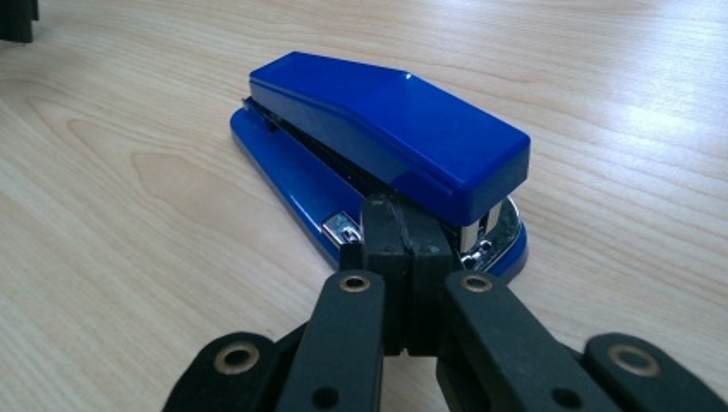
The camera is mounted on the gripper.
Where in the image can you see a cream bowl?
I can't find the cream bowl in this picture.
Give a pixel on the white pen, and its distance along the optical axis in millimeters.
I'd need a view that shows the white pen, and this one doesn't.
